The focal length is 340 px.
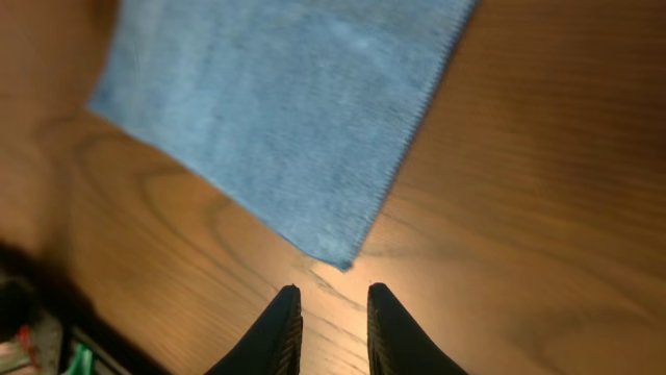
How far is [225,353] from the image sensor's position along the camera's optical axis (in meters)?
0.281

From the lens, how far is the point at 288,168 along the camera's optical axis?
0.794ft

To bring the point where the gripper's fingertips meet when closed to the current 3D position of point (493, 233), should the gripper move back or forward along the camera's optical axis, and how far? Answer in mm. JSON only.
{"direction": "forward", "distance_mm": 88}

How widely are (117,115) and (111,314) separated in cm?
20.9

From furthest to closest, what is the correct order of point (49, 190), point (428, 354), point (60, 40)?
point (49, 190), point (60, 40), point (428, 354)

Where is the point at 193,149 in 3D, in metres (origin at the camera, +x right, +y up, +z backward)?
(-0.116, 0.031, -0.287)

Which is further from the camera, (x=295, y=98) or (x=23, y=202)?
(x=23, y=202)

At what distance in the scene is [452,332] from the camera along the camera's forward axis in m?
0.195

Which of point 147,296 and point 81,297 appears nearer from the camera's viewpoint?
point 147,296

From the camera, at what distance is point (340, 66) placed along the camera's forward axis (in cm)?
22.0

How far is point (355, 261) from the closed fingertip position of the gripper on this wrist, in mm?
130

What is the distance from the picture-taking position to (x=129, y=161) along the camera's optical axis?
13.01 inches

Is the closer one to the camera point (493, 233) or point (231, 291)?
point (493, 233)

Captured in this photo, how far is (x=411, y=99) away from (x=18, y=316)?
0.471m

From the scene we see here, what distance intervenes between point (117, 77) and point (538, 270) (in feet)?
1.273

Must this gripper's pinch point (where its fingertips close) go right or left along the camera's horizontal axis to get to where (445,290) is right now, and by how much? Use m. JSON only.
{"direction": "right", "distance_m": 0.068}

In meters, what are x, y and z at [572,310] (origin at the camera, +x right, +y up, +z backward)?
(0.122, -0.063, -0.168)

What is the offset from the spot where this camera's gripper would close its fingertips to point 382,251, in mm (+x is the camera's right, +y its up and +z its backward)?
(33, -7, -119)

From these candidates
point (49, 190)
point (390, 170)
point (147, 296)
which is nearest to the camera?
point (390, 170)

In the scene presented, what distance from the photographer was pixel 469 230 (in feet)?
0.619

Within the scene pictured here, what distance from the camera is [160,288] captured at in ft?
1.035

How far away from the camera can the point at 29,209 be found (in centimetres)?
43.2

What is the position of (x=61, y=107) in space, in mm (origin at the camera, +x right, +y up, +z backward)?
(-309, 90, -385)

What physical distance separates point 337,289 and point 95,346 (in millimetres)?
277

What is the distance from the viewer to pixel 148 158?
0.318 meters

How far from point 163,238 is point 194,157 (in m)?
0.085

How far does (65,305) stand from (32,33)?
32.7cm
